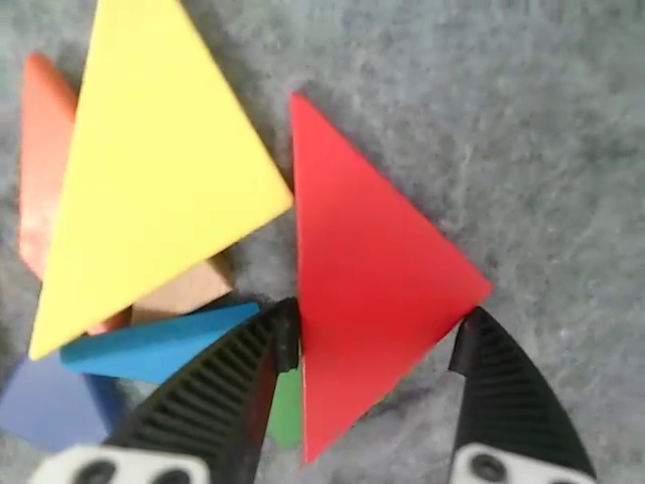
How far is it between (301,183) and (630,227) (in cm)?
8.8

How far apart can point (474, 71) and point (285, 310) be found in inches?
2.86

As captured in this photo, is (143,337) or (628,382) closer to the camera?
(143,337)

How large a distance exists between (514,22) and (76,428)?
0.16 meters

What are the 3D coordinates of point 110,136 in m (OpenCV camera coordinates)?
(-0.047, -0.022, 0.096)

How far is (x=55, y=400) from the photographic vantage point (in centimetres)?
12.7

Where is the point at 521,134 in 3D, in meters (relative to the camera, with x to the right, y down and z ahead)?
(0.046, -0.026, 0.112)

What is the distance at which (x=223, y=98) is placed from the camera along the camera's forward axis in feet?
0.32

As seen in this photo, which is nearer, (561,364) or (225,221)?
(225,221)

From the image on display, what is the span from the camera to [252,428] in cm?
9.1

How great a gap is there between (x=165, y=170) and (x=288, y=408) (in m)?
0.07

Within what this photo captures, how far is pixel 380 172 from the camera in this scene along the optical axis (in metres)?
0.11

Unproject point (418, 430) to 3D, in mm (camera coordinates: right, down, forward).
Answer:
(27, 58, 142)

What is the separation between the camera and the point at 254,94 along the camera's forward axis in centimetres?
10.7

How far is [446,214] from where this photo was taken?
4.66 inches

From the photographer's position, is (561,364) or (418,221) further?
(561,364)

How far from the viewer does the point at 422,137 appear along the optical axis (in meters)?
0.11

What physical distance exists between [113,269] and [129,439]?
40mm

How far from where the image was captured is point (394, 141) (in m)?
0.11

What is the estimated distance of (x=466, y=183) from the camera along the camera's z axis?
0.12 metres

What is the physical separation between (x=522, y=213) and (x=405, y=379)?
0.06 meters
